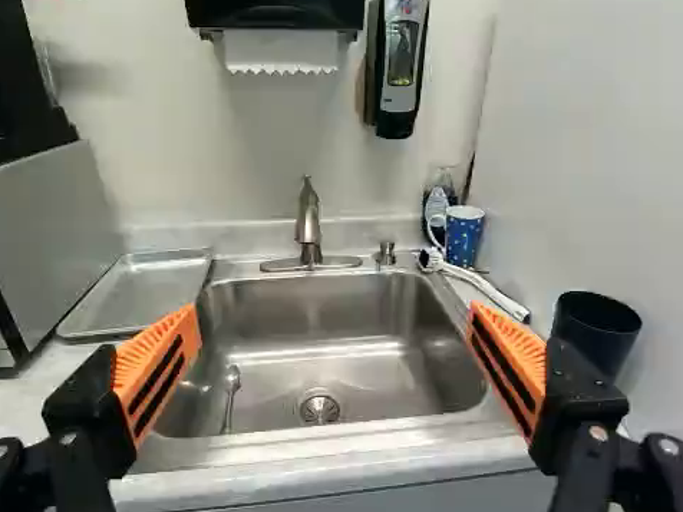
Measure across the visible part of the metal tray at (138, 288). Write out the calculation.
Physical span ≈ 36.8 cm
Edge pixels: (56, 332), (210, 251)
Span in the image = √((210 - 56)² + (332 - 251)²) = 174 px
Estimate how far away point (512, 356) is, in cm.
13.5
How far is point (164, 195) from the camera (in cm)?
88.5
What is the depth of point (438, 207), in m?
0.874
